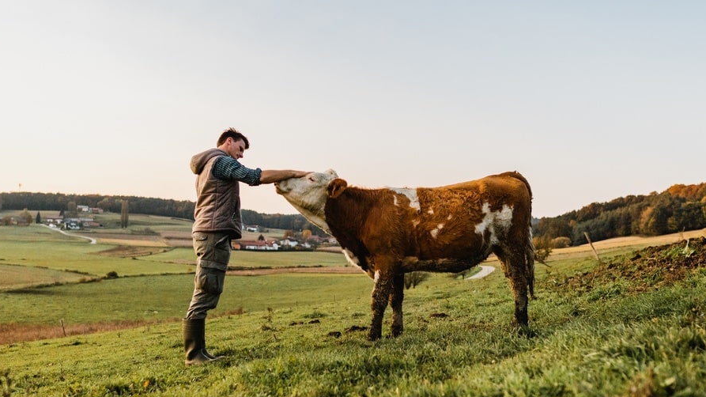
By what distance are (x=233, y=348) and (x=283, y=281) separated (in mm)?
47668

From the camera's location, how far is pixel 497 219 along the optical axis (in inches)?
300

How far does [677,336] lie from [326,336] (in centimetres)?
704

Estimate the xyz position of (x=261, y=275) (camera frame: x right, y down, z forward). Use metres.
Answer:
(-12.10, 10.24, 61.29)

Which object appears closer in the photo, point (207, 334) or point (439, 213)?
point (439, 213)

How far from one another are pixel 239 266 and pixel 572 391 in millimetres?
68803

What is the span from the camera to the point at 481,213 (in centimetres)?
756

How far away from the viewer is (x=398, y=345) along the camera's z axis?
6888 millimetres

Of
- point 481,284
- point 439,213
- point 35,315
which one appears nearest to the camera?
point 439,213

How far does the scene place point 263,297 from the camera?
4353cm

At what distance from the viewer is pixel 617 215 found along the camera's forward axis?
73.2 metres

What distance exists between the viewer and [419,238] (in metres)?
7.67

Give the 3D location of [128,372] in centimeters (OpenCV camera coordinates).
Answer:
(-417, 323, 853)

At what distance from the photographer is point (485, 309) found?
13.2 m

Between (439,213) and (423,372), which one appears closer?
(423,372)

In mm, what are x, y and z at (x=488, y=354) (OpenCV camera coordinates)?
(1617, 1876, 5543)

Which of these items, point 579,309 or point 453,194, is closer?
point 453,194

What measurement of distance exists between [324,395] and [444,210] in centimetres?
401

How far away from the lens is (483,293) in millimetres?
19205

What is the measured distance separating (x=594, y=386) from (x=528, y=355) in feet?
5.27

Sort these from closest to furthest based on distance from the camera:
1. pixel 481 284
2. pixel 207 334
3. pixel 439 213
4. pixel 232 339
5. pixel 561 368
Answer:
pixel 561 368 < pixel 439 213 < pixel 232 339 < pixel 207 334 < pixel 481 284

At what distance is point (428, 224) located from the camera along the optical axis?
7.65m

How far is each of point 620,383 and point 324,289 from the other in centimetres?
4595
